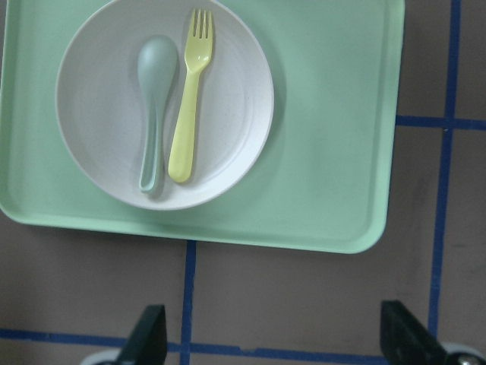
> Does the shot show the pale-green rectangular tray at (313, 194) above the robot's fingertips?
Yes.
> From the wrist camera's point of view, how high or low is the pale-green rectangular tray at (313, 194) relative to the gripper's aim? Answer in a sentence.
In the gripper frame, the pale-green rectangular tray's up/down displacement from the approach line is 2.8 cm up.
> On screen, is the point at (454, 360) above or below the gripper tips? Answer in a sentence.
The point at (454, 360) appears below the gripper tips in the 2D image.
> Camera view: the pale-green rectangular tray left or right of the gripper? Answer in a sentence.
The side of the gripper that the pale-green rectangular tray is on is the right.
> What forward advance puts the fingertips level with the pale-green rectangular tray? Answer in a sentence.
The approach depth from the fingertips to the pale-green rectangular tray is about 18.6 cm.
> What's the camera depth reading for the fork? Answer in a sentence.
The z-distance from the camera to the fork is 33.1 cm.
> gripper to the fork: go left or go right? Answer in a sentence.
The side of the gripper that the fork is on is the left.
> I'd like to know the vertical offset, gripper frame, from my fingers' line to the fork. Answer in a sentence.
In the wrist view, the vertical jog that puts the tool tip in line with the fork is 16.1 cm up.
